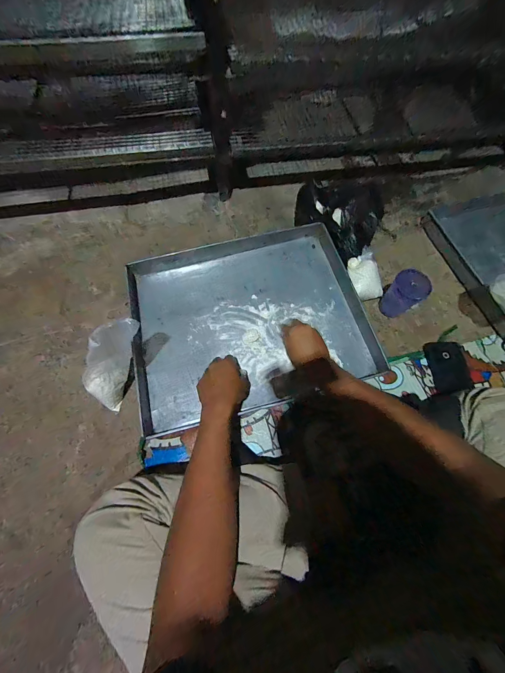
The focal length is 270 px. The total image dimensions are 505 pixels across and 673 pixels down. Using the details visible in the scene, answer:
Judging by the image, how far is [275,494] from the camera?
0.401 metres

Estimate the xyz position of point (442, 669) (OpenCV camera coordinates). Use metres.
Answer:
(0.168, 0.294, 0.238)

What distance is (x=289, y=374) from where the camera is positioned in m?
0.590

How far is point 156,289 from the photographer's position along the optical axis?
66.9 cm

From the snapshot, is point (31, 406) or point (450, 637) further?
point (31, 406)

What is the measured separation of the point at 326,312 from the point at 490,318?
1.275 feet

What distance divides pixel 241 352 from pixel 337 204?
0.493 meters

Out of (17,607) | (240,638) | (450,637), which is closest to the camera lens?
(450,637)

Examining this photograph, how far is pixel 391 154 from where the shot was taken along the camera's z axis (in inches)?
38.32

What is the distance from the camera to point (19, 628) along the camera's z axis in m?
0.451

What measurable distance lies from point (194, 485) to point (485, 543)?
325 mm

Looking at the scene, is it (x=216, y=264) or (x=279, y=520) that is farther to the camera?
(x=216, y=264)

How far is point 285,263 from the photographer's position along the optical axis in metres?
0.705

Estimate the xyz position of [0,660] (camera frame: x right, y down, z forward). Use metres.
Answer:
(-0.405, 0.521, 0.433)

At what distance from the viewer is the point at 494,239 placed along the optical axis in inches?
29.28

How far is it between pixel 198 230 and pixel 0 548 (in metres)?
0.782

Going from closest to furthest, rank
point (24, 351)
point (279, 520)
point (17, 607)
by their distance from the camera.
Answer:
point (279, 520) < point (17, 607) < point (24, 351)

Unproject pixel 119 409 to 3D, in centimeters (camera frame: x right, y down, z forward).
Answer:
(-28.0, 15.5, 56.7)

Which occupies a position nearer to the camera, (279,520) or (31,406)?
(279,520)

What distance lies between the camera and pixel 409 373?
593 millimetres

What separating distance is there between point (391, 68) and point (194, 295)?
1.000m

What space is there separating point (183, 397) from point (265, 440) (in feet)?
0.634

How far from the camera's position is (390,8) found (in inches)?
33.75
